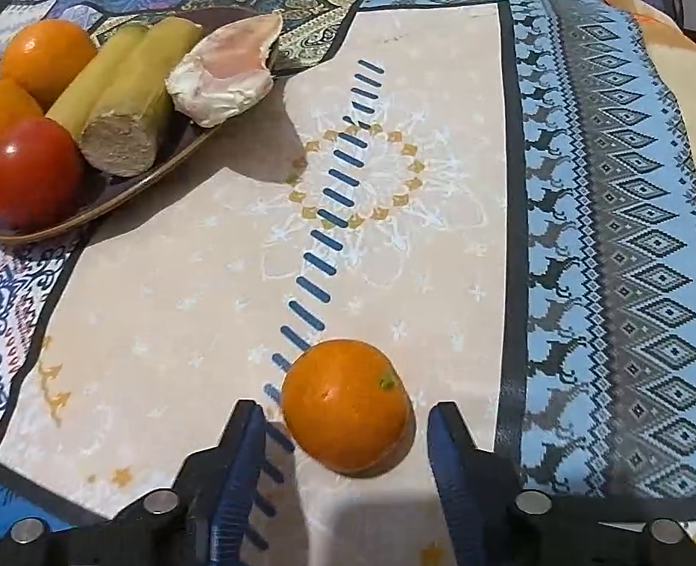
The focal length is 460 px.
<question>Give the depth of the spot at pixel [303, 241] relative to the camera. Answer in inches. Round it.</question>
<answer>6 inches</answer>
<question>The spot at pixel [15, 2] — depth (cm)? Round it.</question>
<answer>37 centimetres</answer>
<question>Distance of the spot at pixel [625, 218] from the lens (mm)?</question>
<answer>149 millimetres</answer>
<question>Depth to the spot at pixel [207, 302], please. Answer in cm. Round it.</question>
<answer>15 centimetres</answer>
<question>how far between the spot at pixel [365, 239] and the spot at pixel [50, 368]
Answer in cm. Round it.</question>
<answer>13 centimetres</answer>
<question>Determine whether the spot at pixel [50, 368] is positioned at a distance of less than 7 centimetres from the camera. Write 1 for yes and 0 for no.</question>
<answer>0</answer>
